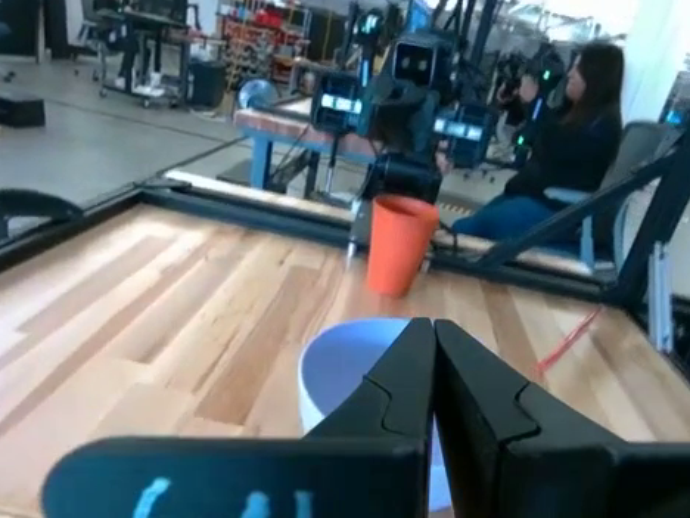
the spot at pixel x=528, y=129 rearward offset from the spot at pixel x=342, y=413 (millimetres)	1914
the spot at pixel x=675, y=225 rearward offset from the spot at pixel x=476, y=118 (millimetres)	148
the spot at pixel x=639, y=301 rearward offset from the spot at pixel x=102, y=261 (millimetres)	124
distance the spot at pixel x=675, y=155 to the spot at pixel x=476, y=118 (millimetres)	335
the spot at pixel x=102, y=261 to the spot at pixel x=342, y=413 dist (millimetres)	548
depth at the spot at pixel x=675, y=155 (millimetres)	598
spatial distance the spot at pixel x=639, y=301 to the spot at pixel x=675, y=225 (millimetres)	124
